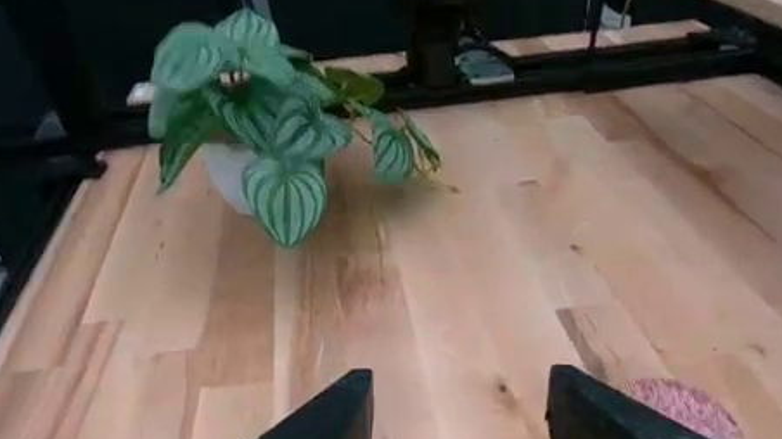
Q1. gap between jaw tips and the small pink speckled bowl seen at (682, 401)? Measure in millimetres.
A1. 183 mm.

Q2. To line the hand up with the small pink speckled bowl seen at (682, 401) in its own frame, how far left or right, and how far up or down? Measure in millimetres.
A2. 113 mm to the right; 78 mm down.

